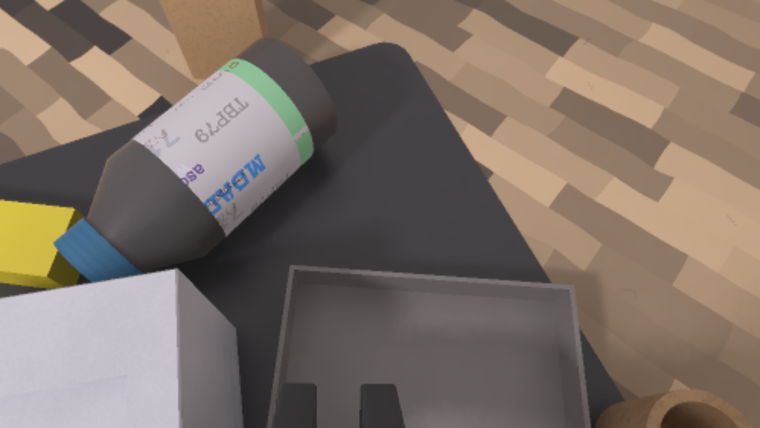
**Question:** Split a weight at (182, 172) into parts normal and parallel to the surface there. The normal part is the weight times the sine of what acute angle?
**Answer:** 63°

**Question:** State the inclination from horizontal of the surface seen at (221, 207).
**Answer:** 71°

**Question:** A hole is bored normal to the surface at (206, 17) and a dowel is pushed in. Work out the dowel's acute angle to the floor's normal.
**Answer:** 90°

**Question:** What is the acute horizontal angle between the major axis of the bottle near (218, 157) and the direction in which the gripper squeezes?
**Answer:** 49°

